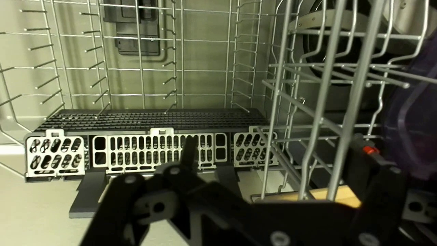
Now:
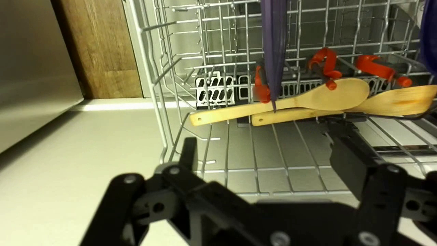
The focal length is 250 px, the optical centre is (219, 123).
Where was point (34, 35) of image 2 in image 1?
out of view
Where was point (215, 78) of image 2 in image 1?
[57, 138]
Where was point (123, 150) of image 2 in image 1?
out of view
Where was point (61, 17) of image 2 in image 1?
out of view
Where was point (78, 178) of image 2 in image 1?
out of view
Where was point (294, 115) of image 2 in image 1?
hidden
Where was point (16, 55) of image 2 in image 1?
out of view
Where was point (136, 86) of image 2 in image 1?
out of view
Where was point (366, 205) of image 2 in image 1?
on the gripper
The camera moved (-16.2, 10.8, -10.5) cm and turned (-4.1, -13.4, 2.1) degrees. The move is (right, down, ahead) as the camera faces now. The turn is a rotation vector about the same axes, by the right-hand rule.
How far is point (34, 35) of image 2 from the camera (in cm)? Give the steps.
Same point in image 1: out of view, so can't triangulate
Estimated depth ≈ 74.7 cm
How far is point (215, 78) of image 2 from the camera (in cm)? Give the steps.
Same point in image 1: (57, 138)
Lens distortion: small
Without the rotation = (57, 138) rotated by (4.1, 13.4, -2.1) degrees = (131, 124)
Shift in x = 131 - 215 = -84 px
Pixels from centre = 131 - 219 = -88 px
Depth = (focal length × move right - pixels from centre × move ahead) / shift = (250 × (-16.2) - (-88) × (-10.5)) / (-84) = (-4050 - 924) / (-84) = -4974 / (-84) = 59.2 cm
